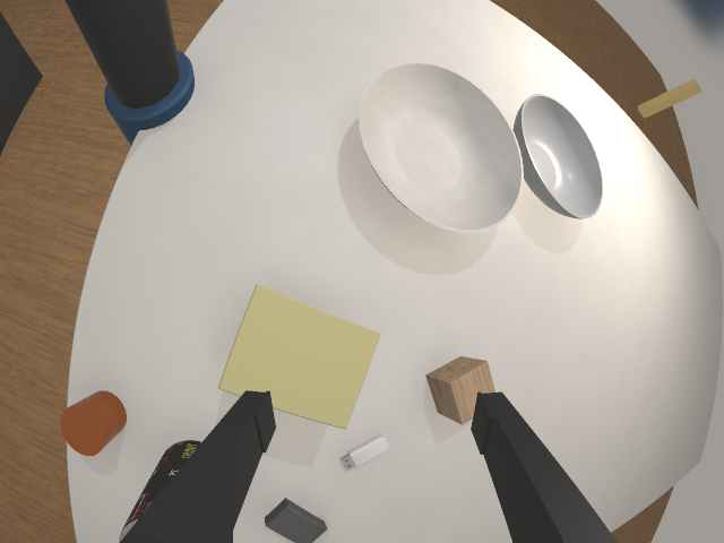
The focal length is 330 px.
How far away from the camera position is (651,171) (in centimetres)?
54.9

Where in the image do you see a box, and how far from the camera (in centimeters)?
(300, 358), 18.2 centimeters

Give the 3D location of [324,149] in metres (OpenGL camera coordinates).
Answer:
(-0.035, 0.111, -0.284)

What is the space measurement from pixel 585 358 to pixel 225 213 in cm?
47.6

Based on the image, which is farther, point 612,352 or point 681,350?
point 681,350

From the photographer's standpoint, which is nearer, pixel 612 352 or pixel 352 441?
pixel 352 441

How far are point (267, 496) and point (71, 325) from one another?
3.017 feet

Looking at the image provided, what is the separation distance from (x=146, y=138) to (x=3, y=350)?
1118mm

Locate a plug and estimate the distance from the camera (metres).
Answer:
[364, 453], 0.256 metres

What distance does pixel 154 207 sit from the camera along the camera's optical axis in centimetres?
23.1

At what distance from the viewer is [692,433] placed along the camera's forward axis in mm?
602

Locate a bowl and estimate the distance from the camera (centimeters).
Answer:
[441,146], 32.3 centimeters

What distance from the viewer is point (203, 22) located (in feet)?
3.011

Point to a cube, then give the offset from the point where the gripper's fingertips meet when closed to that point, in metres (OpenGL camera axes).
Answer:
(459,387), offset (0.078, -0.050, -0.153)

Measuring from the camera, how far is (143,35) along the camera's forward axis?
0.471ft

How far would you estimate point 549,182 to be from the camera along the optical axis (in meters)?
0.377

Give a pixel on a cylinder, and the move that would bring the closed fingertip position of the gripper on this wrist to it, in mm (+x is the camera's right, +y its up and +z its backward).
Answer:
(93, 422), offset (-189, -57, -53)

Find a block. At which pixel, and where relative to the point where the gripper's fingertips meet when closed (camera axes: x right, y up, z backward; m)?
(294, 523), offset (-0.062, -0.171, -0.119)

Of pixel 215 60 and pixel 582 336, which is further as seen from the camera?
pixel 582 336

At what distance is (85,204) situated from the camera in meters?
0.748

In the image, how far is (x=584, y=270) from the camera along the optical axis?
389mm

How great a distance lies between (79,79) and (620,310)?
1705 millimetres

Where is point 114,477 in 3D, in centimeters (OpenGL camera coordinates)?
(-21.8, -18.2, -18.8)
